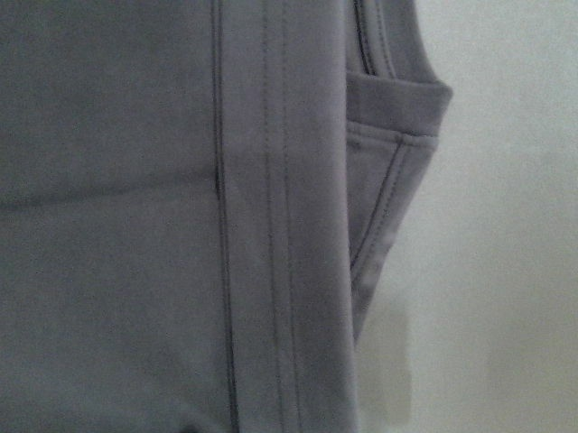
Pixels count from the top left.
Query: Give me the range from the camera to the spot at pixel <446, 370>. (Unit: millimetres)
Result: 163 millimeters
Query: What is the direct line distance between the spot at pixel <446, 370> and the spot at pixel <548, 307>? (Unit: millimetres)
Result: 52 millimeters
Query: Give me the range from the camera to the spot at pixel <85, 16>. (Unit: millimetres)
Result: 128 millimeters
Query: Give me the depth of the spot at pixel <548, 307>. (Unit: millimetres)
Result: 172 millimeters
